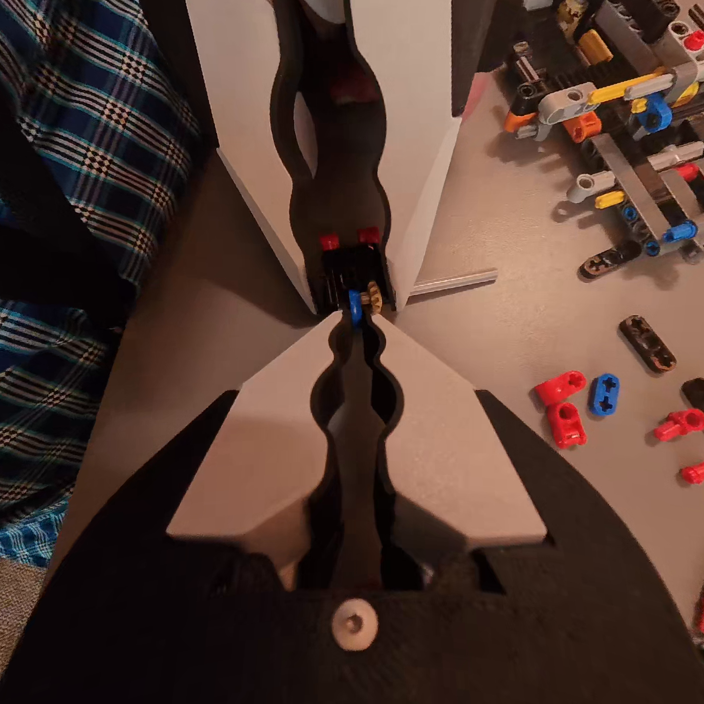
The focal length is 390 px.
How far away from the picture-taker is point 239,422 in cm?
8.5

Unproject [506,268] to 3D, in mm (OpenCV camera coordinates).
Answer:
(63, -34, 157)

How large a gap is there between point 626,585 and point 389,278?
105 mm

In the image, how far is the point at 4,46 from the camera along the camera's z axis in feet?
0.328

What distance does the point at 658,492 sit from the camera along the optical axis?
0.133m

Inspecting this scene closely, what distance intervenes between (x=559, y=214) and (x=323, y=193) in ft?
0.326

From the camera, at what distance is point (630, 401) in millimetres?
141

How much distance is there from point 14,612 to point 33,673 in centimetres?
116.9

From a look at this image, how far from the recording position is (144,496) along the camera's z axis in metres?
0.070

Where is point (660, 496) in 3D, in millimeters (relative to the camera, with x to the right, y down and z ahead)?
(106, 49, 132)

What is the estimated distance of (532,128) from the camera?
15.8 cm

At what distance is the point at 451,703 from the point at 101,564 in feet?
0.170

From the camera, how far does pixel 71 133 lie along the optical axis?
13.1 cm

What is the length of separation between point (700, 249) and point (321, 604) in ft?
0.549

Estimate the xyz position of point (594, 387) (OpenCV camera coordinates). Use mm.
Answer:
(89, 13, 141)

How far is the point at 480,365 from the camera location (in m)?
0.148

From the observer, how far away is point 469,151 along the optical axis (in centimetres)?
17.1
